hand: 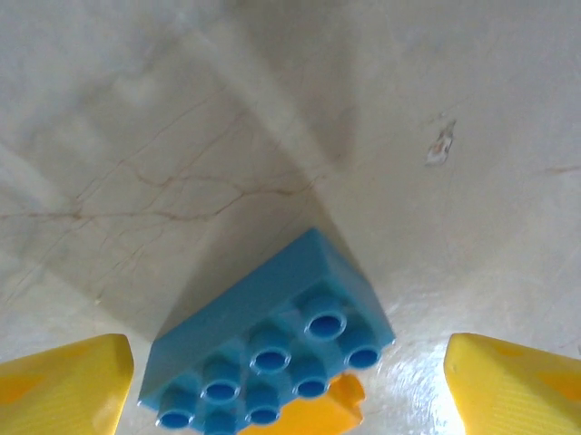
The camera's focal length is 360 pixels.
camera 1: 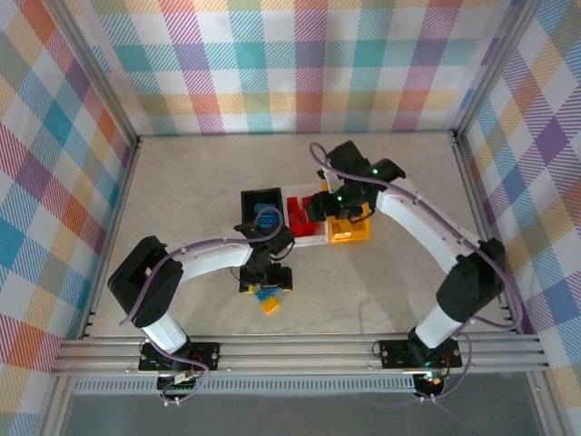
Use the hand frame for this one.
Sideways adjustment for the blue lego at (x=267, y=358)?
My estimate is 0.5 cm left.
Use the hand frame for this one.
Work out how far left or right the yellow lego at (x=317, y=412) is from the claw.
It comes to 0.9 cm right.
